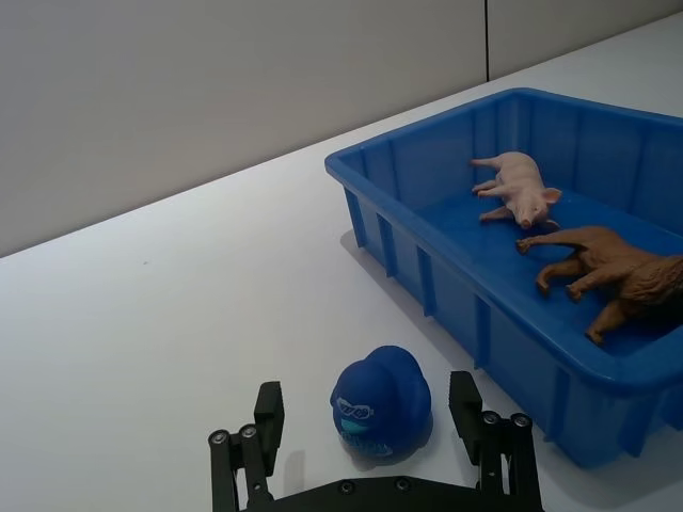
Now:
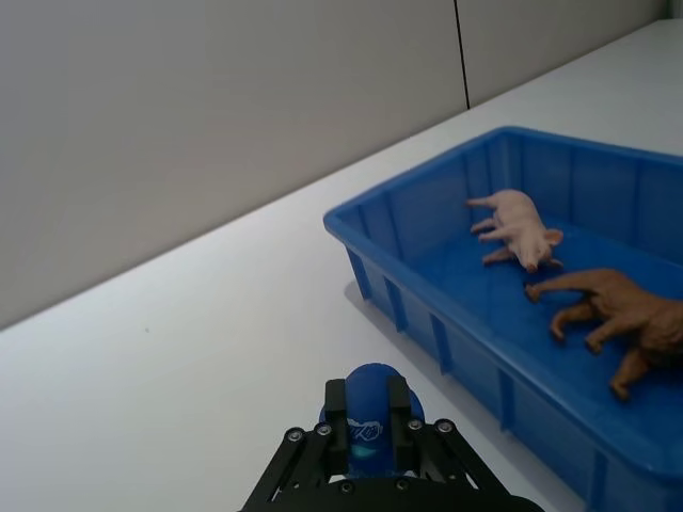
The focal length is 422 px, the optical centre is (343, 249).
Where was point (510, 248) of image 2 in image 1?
[508, 206]
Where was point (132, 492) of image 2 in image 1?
[119, 399]
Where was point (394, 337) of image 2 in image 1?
[383, 282]
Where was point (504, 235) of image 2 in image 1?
[503, 192]
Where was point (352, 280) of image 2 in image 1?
[349, 229]
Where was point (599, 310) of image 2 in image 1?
[586, 264]
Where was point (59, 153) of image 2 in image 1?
[72, 83]
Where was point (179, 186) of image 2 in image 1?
[189, 129]
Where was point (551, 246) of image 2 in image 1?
[548, 205]
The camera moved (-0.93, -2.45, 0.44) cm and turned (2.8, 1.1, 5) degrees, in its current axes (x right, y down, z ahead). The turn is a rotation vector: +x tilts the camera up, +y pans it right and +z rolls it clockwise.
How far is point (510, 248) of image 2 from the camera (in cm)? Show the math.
In image 1: (508, 206)
Lens distortion: small
Corrected for the turn = (508, 206) rotated by (-2.8, -1.1, -5) degrees = (495, 213)
Parallax in y = 213 - 248 = -35 px
Pixels from centre = 213 - 249 = -36 px
Depth = (focal length × move down - pixels from centre × move ahead) / parallax = (422 × (-2.45) - (-36) × 0.44) / (-35) = (-1033.9 - (-15.84)) / (-35) = -1018.06 / (-35) = 29.1 cm
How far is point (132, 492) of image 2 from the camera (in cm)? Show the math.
In image 1: (119, 399)
Lens distortion: small
Corrected for the turn = (119, 399) rotated by (-2.8, -1.1, -5) degrees = (119, 444)
Parallax in y = 444 - 492 = -48 px
Pixels from centre = 444 - 249 = 195 px
Depth = (focal length × move down - pixels from centre × move ahead) / parallax = (422 × (-2.45) - 195 × 0.44) / (-48) = (-1033.9 - 85.8) / (-48) = -1119.7 / (-48) = 23.3 cm
